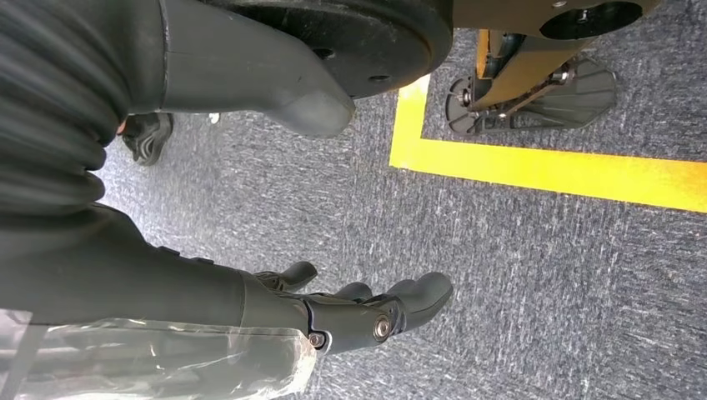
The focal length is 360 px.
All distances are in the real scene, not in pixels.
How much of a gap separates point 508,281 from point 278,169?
0.570 m

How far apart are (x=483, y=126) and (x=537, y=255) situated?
8.56 inches

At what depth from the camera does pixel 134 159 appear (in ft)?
4.215

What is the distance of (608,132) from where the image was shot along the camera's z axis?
0.488 metres

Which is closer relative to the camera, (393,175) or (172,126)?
(393,175)

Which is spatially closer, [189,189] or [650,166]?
[650,166]

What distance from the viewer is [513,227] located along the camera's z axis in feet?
1.850

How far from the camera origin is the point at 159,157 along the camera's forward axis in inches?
48.20

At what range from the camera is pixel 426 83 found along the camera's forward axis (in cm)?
64.9

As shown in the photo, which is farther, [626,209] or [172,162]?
[172,162]

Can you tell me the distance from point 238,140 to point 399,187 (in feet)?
1.682

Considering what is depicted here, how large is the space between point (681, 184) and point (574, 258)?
0.154 meters

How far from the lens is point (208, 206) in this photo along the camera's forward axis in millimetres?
1051

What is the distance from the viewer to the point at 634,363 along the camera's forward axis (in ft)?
1.564

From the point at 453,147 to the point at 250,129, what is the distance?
0.555 metres

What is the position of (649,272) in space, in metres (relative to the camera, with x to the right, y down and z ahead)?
(0.391, 0.089, 0.466)

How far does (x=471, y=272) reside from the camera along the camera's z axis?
23.77 inches

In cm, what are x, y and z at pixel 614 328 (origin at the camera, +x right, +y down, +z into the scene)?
(36.0, 17.1, 48.9)

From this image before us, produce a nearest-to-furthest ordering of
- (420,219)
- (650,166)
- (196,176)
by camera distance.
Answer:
(650,166)
(420,219)
(196,176)

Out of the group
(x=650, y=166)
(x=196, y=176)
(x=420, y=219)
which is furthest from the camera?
(x=196, y=176)

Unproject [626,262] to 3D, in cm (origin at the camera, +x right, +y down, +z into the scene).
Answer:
(37.0, 7.7, 48.0)

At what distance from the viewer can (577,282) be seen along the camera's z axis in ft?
1.686

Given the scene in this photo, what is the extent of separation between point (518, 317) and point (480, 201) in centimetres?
19.3
